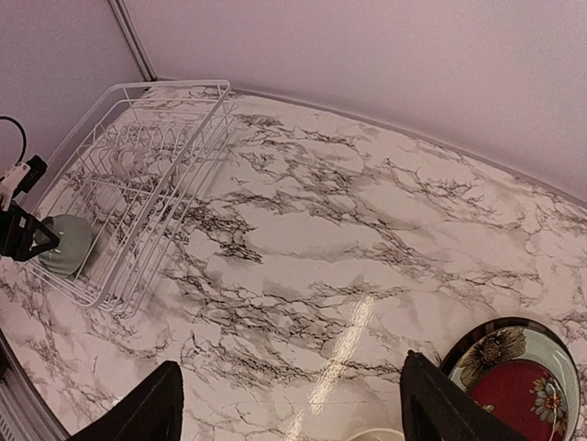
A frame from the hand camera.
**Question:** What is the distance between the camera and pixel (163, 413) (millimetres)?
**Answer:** 78

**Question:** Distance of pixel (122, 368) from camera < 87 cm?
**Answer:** yes

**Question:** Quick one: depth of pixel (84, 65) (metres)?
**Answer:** 0.620

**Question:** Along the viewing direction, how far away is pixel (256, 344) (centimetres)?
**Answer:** 36.8

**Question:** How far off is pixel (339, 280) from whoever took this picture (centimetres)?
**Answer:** 39.9

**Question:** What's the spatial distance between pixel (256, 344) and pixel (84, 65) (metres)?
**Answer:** 0.755

